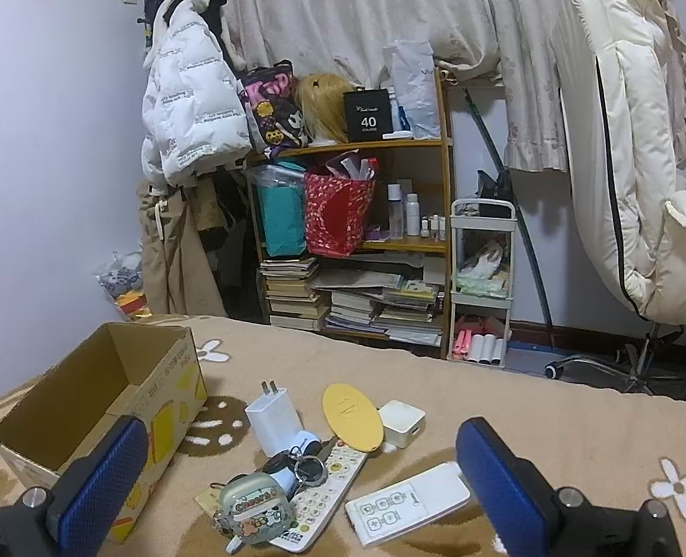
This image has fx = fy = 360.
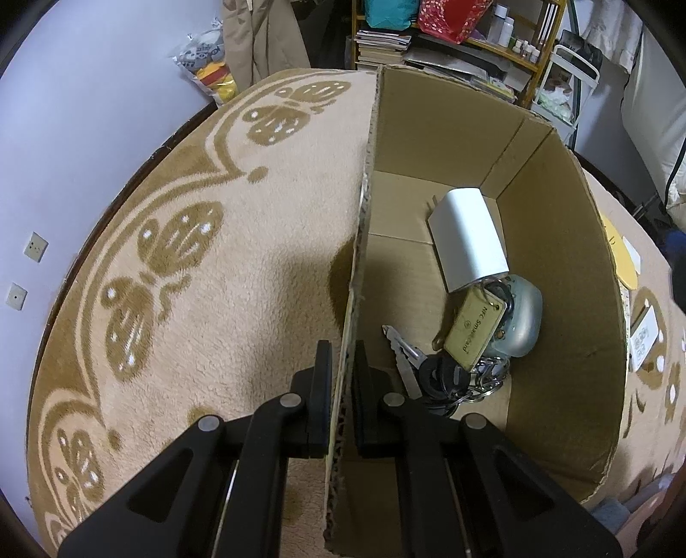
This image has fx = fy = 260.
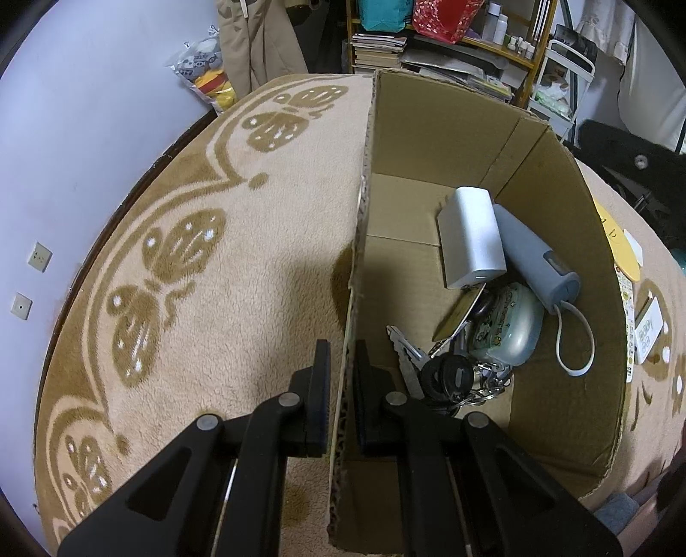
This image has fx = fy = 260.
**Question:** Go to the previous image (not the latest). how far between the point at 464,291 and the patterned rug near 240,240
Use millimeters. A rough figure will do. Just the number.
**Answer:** 188

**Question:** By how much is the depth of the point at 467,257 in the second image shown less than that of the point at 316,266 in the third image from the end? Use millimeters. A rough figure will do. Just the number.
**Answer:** 1150

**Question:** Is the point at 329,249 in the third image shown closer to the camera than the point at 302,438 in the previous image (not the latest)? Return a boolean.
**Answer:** False

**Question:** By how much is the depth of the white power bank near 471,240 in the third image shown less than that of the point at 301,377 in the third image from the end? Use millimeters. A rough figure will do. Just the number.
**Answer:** 340

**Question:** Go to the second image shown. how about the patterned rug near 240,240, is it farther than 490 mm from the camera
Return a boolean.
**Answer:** False

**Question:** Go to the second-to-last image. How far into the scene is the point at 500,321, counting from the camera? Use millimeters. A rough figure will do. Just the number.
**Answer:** 136

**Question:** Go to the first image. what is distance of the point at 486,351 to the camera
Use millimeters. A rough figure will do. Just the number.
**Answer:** 1109

